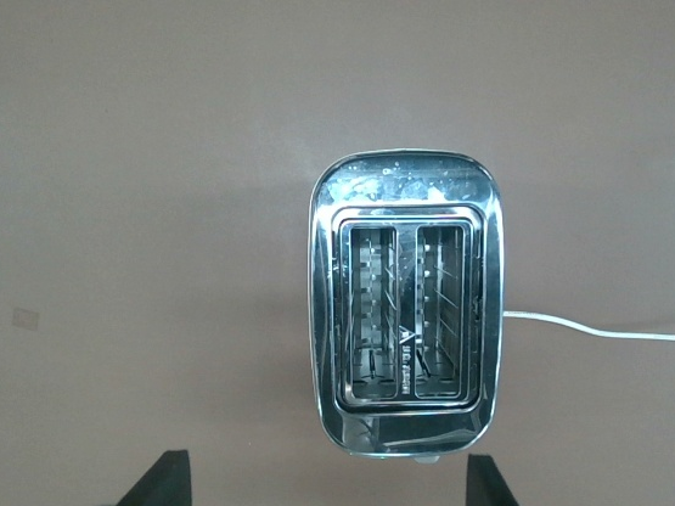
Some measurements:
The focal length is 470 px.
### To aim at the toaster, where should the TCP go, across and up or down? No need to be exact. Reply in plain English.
Go 47mm right and 25mm up.

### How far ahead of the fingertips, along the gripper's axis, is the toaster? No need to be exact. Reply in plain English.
Approx. 216mm.

